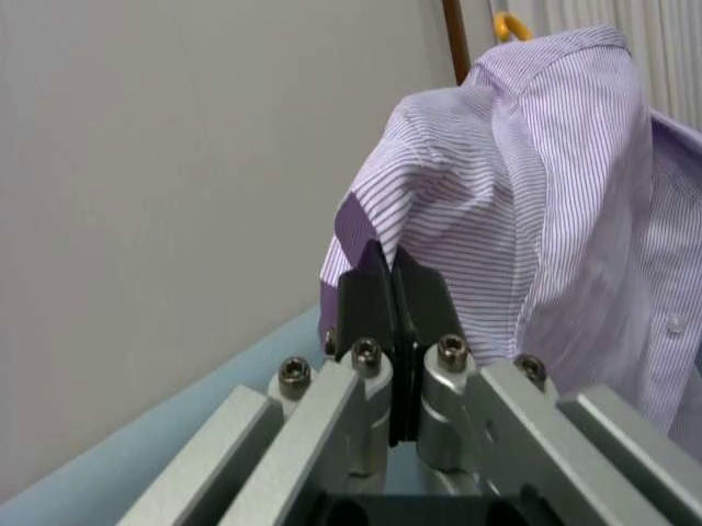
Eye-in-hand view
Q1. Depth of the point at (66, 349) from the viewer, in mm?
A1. Estimated at 494 millimeters.

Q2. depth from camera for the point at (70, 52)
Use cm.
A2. It's roughly 50.3 centimeters from the lens.

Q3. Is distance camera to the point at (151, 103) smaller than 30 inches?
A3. Yep.

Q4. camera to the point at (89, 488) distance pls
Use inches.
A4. Estimated at 18.4 inches.

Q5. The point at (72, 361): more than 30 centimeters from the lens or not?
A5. Yep.

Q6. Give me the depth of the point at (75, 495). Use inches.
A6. About 18.2 inches.

